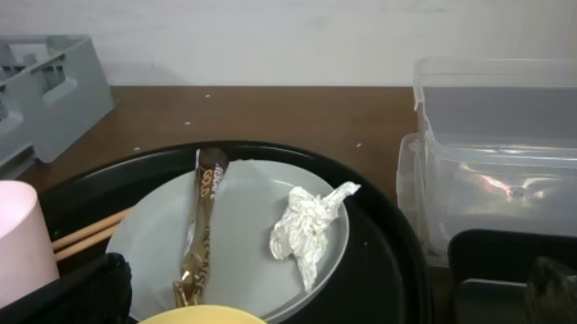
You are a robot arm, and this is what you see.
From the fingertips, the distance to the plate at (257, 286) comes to 23 centimeters.
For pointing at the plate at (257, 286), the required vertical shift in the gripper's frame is down.
